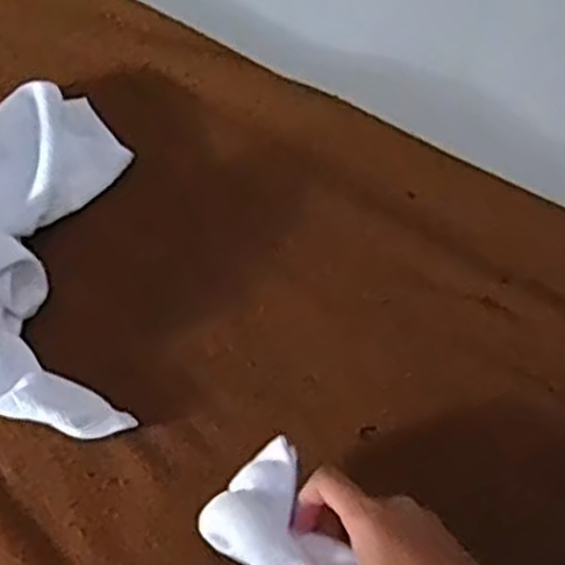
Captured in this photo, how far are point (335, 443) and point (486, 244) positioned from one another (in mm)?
193

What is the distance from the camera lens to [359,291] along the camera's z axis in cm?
61.7

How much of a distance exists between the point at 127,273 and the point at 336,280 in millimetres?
154

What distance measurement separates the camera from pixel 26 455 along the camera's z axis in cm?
56.4

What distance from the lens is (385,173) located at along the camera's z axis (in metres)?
0.667

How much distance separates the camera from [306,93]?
2.278 ft

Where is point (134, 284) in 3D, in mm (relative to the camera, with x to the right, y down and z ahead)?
(-109, 2, 625)

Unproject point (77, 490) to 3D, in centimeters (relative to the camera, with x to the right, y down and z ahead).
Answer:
(-13.6, 13.8, 55.4)

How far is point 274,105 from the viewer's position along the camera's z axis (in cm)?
68.6

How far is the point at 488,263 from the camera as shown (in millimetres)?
642

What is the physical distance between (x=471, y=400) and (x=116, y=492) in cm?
24.8

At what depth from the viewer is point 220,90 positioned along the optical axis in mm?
698

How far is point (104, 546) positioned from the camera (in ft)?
1.763

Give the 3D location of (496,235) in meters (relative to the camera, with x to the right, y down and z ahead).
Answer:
(0.160, -0.034, 0.653)

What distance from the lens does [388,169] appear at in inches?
26.39
